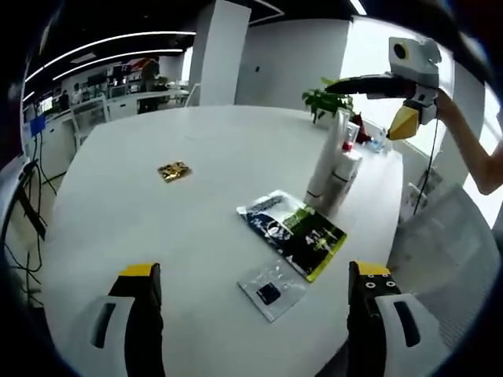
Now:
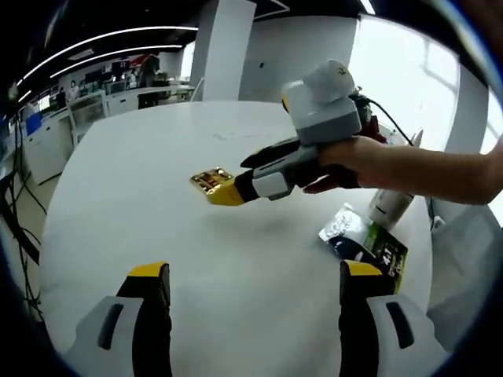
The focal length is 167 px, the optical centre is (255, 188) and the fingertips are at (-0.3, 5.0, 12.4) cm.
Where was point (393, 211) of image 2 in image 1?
[326, 195]
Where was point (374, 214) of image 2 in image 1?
[307, 198]
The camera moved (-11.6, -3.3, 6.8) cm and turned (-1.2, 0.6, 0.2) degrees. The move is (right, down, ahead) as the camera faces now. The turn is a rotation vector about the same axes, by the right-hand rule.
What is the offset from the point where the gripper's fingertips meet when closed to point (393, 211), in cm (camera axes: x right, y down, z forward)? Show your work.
In image 1: (326, 195)
Lens distortion: too large to triangulate
Estimated depth ≈ 21.0 cm
Right of the camera ≈ 23.6 cm
Down from the camera ≈ 4.0 cm
From the fingertips = (right, down, depth) - fingertips = (23.6, 4.0, 21.0) - (-0.3, 5.0, 12.4) = (23.9, -1.0, 8.6) cm
Would the fingertips close on that exact spot? no
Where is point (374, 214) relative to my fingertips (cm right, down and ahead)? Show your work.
In image 1: (307, 198)
Lens distortion: too large to triangulate
Estimated depth ≈ 23.4 cm
Right of the camera ≈ 20.8 cm
Down from the camera ≈ 4.6 cm
From the fingertips = (right, down, depth) - fingertips = (20.8, 4.6, 23.4) - (-0.3, 5.0, 12.4) = (21.1, -0.4, 11.0) cm
Would the fingertips close on that exact spot? no
